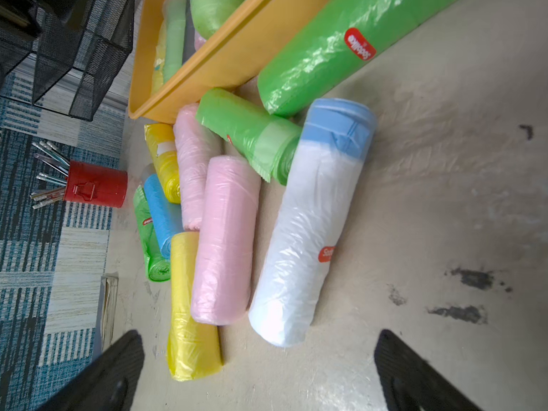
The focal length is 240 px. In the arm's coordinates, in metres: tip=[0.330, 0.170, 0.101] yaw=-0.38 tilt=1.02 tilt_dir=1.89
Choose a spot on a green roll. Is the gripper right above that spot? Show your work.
Green roll: pixel (358, 24)
Where the gripper would land: (360, 317)
Error right in the image ≈ 0.033 m
Error up in the image ≈ 0.163 m
Image right, in the arm's axes = (cos(yaw), sin(yaw)) = (cos(-0.38), sin(-0.38)) = (0.929, -0.371)
Image up, in the arm's axes = (-sin(yaw), cos(yaw)) = (0.371, 0.929)
Move = error right × image right + error up × image up = 0.033 × (0.929, -0.371) + 0.163 × (0.371, 0.929) = (0.091, 0.139) m
Target = tip + move = (0.330, 0.170) + (0.091, 0.139) = (0.421, 0.309) m
Distance to move = √(0.091² + 0.139²) = 0.166 m
Lined up (within 0.02 m)? 0.166 ≥ 0.02, so no
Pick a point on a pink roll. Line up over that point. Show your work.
Pink roll: pixel (220, 294)
Where the gripper would land: (360, 317)
Error right in the image ≈ -0.102 m
Error up in the image ≈ 0.009 m
Image right, in the arm's axes = (cos(yaw), sin(yaw)) = (cos(-0.38), sin(-0.38)) = (0.929, -0.371)
Image up, in the arm's axes = (-sin(yaw), cos(yaw)) = (0.371, 0.929)
Move = error right × image right + error up × image up = -0.102 × (0.929, -0.371) + 0.009 × (0.371, 0.929) = (-0.091, 0.046) m
Target = tip + move = (0.330, 0.170) + (-0.091, 0.046) = (0.239, 0.216) m
Distance to move = √((-0.091)² + 0.046²) = 0.102 m
Lined up before the move (within 0.02 m)? 0.102 ≥ 0.02, so no
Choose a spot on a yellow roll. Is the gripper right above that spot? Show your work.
Yellow roll: pixel (194, 360)
Where the gripper would land: (360, 317)
Error right in the image ≈ -0.148 m
Error up in the image ≈ -0.050 m
Image right, in the arm's axes = (cos(yaw), sin(yaw)) = (cos(-0.38), sin(-0.38)) = (0.929, -0.371)
Image up, in the arm's axes = (-sin(yaw), cos(yaw)) = (0.371, 0.929)
Move = error right × image right + error up × image up = -0.148 × (0.929, -0.371) + (-0.050) × (0.371, 0.929) = (-0.156, 0.008) m
Target = tip + move = (0.330, 0.170) + (-0.156, 0.008) = (0.174, 0.178) m
Distance to move = √((-0.156)² + 0.008²) = 0.156 m
Lined up (within 0.02 m)? 0.156 ≥ 0.02, so no
